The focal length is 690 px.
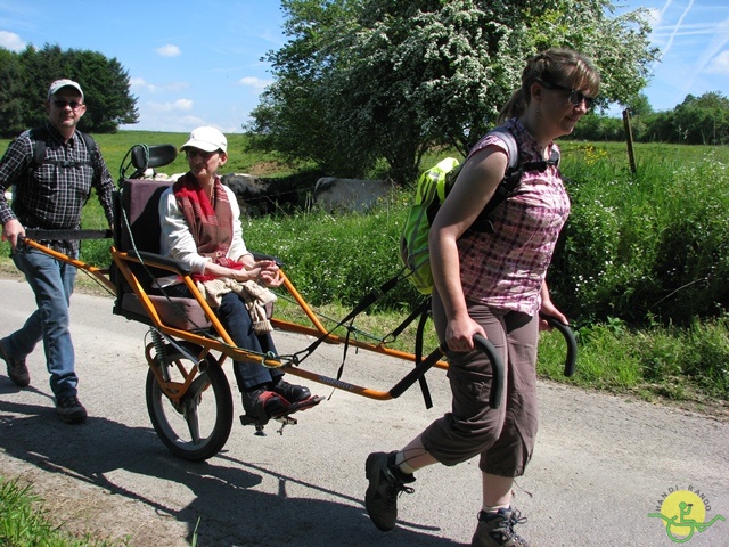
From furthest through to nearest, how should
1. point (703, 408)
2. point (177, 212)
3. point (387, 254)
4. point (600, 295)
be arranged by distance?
point (387, 254) > point (600, 295) > point (703, 408) > point (177, 212)

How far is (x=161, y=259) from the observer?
366 cm

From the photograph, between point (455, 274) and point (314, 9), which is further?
point (314, 9)

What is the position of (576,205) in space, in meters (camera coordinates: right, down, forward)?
(2.02, -0.64, 6.55)

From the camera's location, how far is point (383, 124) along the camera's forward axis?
1439 cm

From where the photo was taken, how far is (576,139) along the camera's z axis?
1650cm

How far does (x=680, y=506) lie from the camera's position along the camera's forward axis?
3.42 meters

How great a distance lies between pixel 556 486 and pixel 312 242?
18.2 feet

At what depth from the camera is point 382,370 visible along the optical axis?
573 cm

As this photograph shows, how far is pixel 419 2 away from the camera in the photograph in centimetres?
1338

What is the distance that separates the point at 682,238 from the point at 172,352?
4.56 m

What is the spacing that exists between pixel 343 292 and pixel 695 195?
3728 millimetres

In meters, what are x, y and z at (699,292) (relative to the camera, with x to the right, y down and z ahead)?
(2.89, 0.16, 5.93)

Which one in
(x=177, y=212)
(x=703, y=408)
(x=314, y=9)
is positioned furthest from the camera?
(x=314, y=9)

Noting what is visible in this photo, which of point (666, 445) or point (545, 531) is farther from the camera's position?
point (666, 445)

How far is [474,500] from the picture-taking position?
348cm

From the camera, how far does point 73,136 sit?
15.8 feet

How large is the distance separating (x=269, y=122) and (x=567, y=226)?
14.3 m

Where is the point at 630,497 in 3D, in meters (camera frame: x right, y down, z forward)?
(1.35, 1.13, 3.49)

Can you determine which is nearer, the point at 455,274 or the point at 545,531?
the point at 455,274

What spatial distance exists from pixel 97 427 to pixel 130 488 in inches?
38.0

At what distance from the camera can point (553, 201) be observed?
2.70m

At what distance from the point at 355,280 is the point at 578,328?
8.75ft
